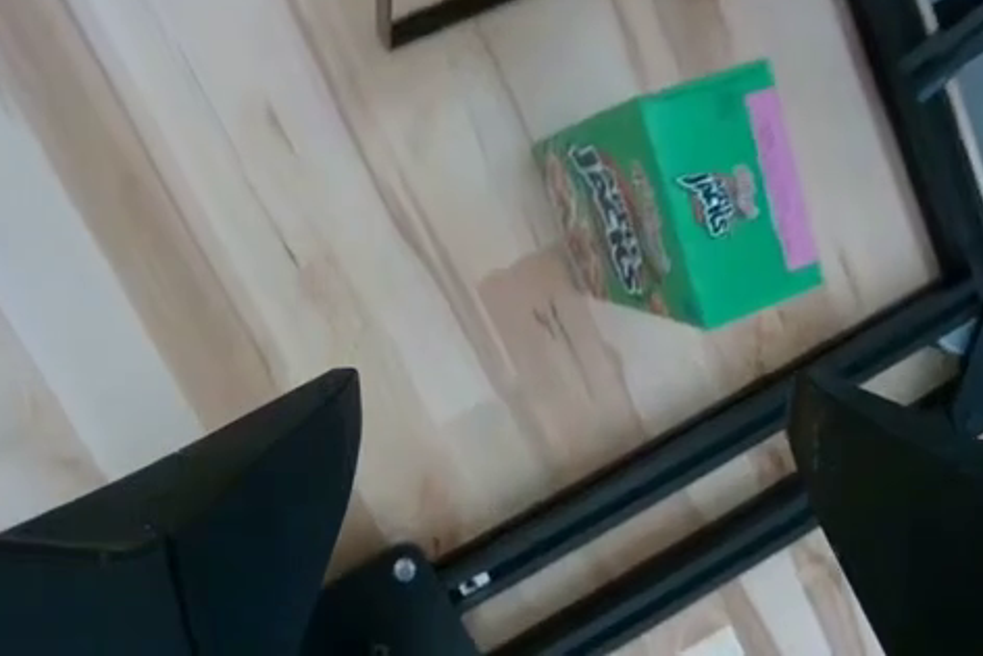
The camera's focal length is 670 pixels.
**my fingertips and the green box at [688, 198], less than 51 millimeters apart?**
no

